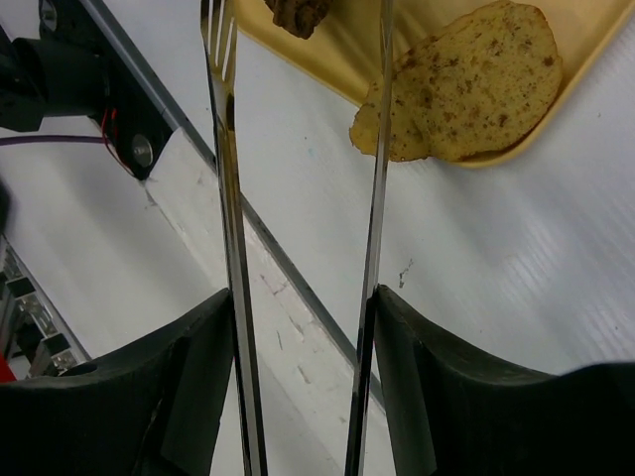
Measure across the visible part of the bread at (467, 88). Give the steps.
Actual span ≈ 5.9 cm
Edge pixels: (443, 30), (494, 150)
Span in pixels = √((494 − 443)² + (150 − 30)²) = 130 px
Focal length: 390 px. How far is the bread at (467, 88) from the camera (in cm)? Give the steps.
Depth = focal length × actual span / span in pixels = 390 × 5.9 / 130 = 17.7 cm
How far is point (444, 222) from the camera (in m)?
0.232
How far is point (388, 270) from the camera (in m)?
0.264
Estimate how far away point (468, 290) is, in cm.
23.7
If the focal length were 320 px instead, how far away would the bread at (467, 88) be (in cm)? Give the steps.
Depth = focal length × actual span / span in pixels = 320 × 5.9 / 130 = 14.5 cm
